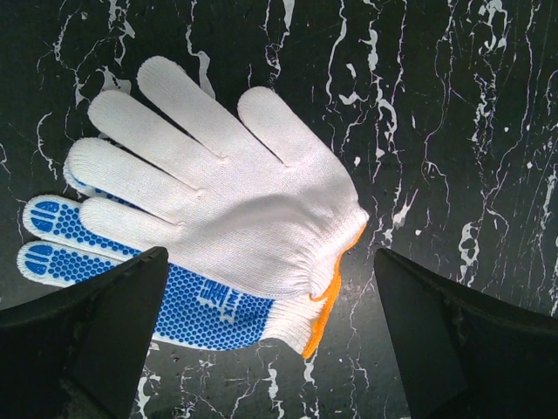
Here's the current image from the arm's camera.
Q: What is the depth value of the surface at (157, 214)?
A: 22.0 cm
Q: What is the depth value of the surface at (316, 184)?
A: 25.1 cm
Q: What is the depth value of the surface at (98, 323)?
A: 9.1 cm
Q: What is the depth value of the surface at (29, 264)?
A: 21.2 cm
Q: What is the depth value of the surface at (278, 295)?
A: 21.7 cm
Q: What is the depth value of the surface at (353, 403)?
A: 32.0 cm
